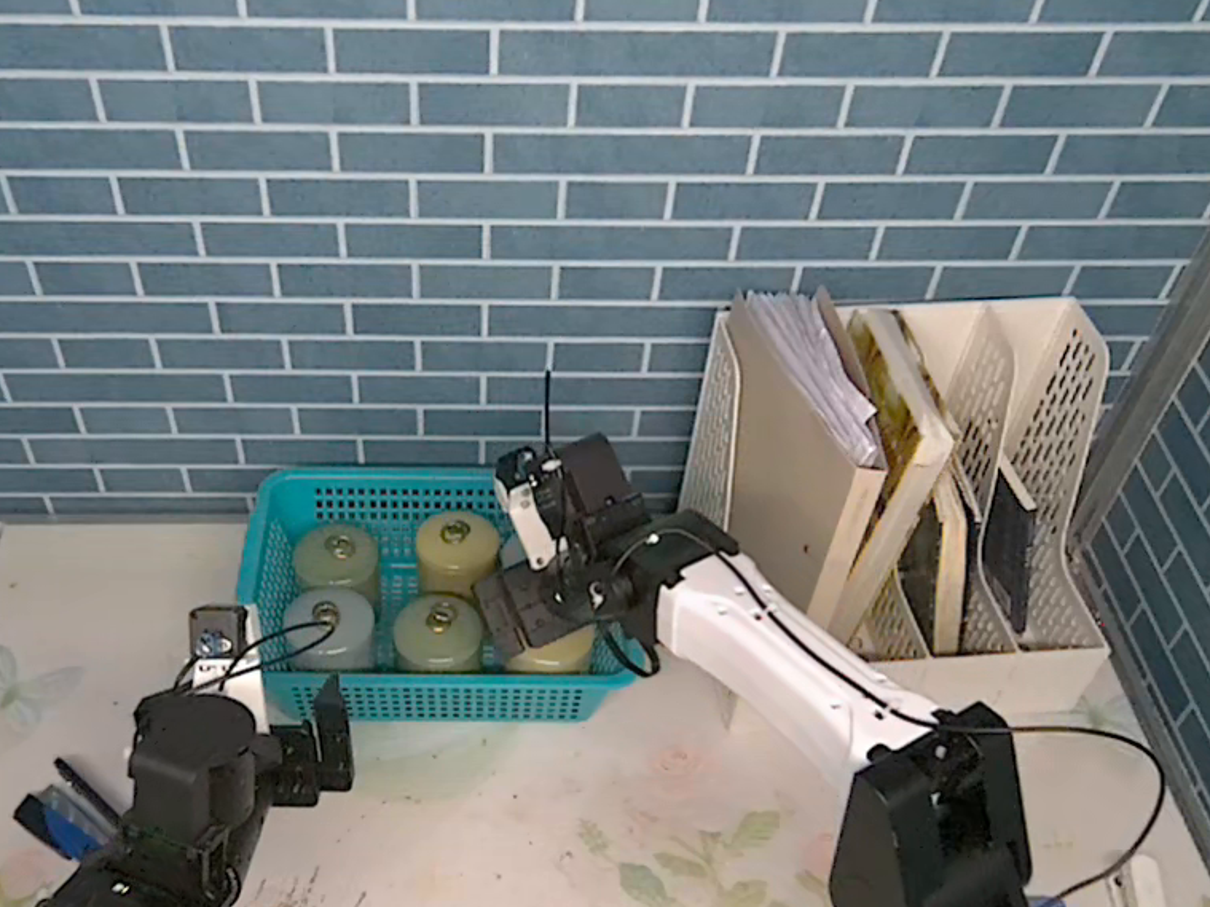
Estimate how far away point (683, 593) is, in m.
0.715
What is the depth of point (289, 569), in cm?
109.2
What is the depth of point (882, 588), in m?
1.054
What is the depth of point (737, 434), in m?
1.003
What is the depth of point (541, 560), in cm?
91.6
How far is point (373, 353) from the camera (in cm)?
111.5
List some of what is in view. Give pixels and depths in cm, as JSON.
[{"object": "yellow book in organizer", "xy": [899, 439], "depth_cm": 94.4}, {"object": "papers in organizer", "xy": [802, 335], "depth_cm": 96.3}]
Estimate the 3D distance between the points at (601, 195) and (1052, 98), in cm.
36.0
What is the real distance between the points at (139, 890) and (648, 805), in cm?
51.8
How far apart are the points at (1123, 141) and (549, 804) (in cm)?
72.5
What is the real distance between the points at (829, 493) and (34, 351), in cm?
73.7
